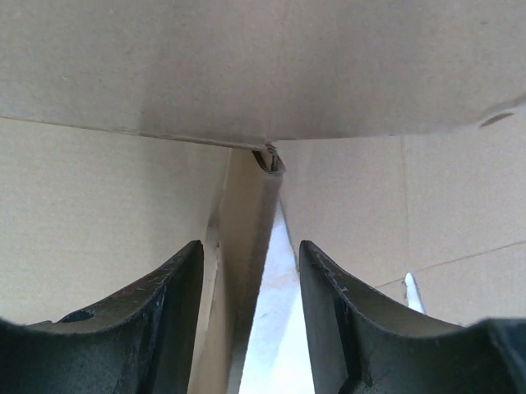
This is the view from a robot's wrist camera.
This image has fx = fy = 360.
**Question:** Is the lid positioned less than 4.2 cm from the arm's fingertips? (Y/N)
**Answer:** N

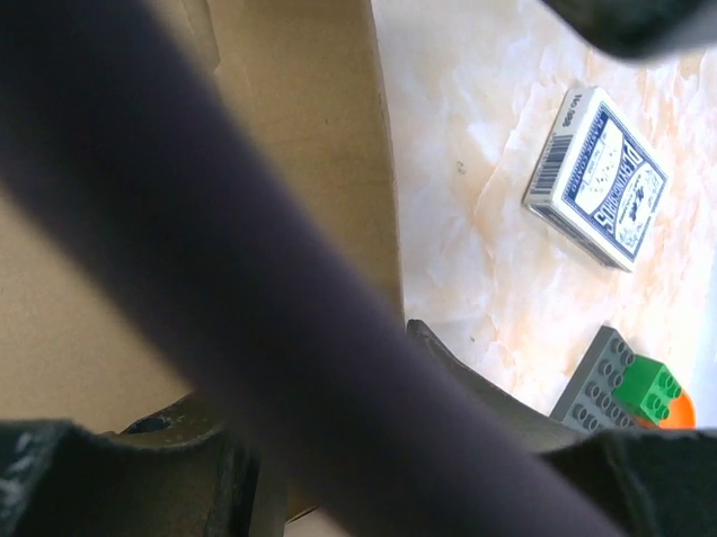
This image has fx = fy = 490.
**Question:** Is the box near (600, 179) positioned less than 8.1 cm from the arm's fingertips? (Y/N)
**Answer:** N

